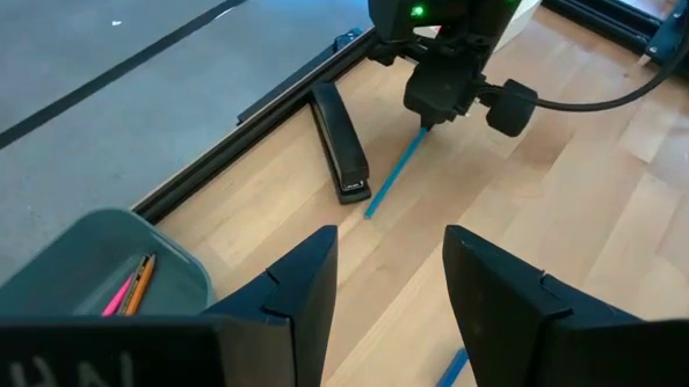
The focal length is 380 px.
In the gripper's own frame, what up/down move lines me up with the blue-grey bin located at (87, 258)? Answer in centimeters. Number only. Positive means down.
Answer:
12.6
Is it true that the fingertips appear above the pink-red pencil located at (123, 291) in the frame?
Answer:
yes
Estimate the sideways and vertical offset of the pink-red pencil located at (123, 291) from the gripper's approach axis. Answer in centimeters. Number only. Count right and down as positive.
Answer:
-23.7, 16.6
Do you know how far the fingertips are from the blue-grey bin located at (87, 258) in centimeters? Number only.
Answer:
34.7
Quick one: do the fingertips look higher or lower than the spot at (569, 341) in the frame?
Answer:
higher
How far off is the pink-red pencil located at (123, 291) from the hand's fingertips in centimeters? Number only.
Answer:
35.4
